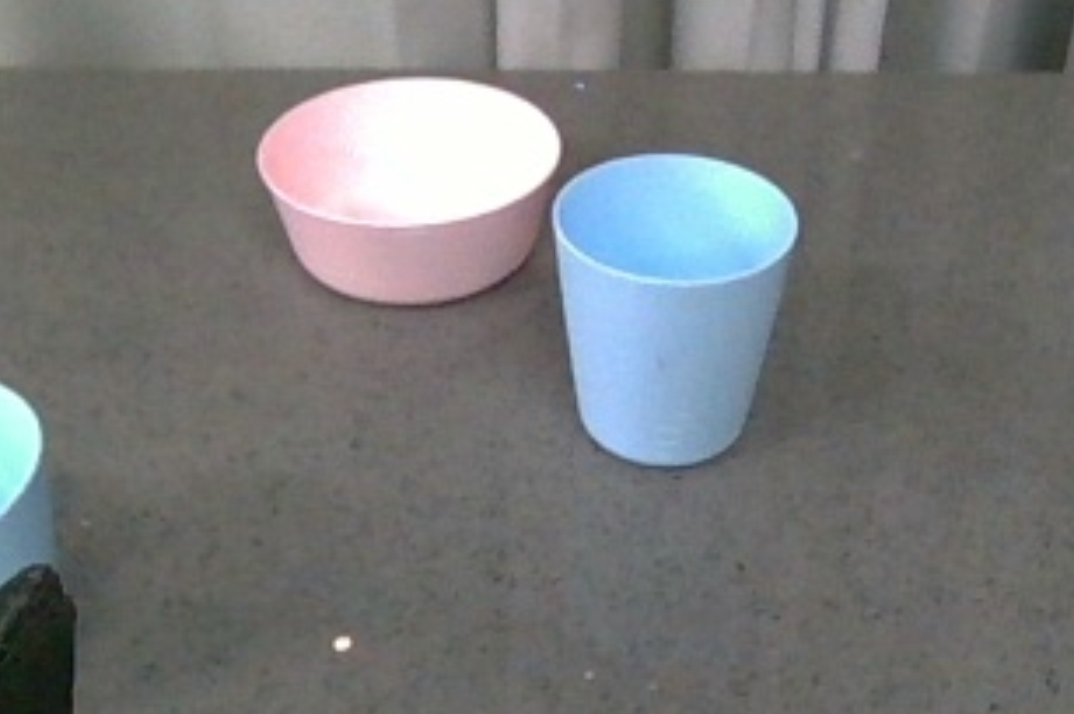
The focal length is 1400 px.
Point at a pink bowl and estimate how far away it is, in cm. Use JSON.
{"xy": [407, 183], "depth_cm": 61.9}
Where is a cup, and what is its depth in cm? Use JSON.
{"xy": [673, 236], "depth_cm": 48.7}
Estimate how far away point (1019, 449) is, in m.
0.479
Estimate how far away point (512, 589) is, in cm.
42.2
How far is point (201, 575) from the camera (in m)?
0.429
